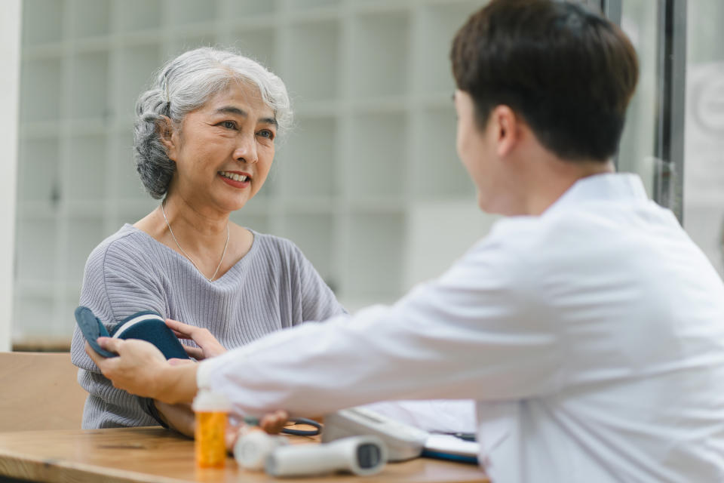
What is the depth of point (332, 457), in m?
1.77
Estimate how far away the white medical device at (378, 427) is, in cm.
188.5
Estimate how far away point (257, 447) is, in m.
1.80
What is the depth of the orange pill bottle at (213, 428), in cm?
183.7
